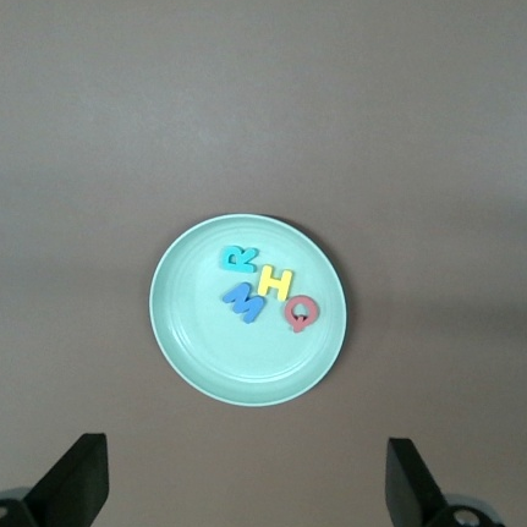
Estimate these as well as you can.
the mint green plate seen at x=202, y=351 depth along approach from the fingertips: 13.4 in
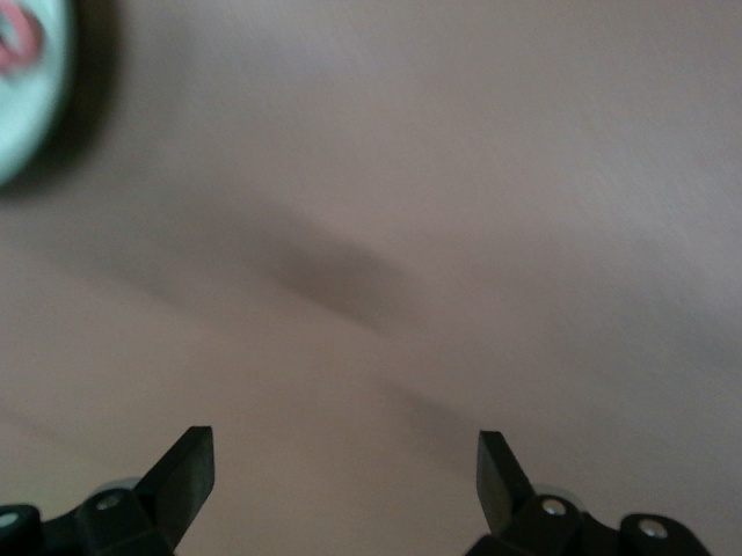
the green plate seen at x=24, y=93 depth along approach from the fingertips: 2.8 in
